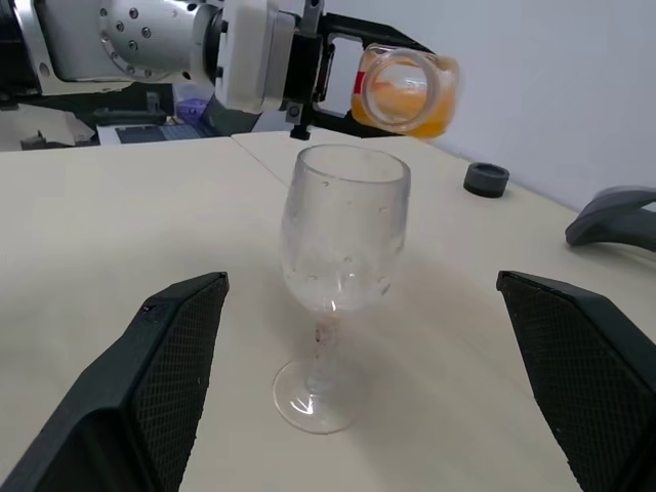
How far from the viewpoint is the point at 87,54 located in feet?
0.803

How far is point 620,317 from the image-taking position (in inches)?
2.81

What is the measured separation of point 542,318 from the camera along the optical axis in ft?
0.276

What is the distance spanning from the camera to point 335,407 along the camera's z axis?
27.2 centimetres

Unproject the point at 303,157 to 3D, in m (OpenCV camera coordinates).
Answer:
(-0.011, -0.050, 0.227)

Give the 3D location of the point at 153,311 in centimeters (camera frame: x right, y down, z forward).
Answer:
(-3.1, 1.2, 7.4)

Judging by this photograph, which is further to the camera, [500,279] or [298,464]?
[298,464]

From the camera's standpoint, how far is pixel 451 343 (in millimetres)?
333

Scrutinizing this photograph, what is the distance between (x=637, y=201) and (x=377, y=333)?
0.347m

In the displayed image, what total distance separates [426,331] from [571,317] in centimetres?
27.7

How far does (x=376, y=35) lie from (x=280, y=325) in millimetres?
220

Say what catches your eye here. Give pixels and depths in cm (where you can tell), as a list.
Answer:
- small dark round cap (487, 179): 60.2 cm
- drink (410, 103)

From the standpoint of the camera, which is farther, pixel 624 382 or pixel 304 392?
pixel 304 392

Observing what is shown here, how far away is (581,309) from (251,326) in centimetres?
27.8

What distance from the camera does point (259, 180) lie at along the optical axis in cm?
57.9

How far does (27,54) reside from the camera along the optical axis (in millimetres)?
232

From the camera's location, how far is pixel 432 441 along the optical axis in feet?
0.847

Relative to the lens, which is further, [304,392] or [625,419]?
[304,392]
